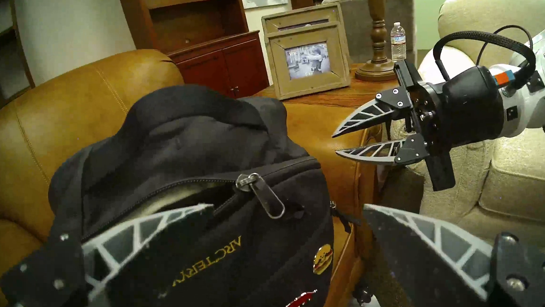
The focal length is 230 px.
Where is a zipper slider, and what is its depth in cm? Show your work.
Position in the image: (269, 199)
Edge pixels: (240, 174), (283, 213)
Apparent size = √((283 - 240)² + (213 - 174)²) = 58 px
True size ≈ 4.0 cm
Distance from the camera = focal length · true size / apparent size = 230 · 4.0 / 58 = 15.9 cm
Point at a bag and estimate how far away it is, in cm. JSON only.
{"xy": [212, 299], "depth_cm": 13.5}
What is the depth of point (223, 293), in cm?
13.9
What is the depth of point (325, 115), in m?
0.58
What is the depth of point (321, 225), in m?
0.20
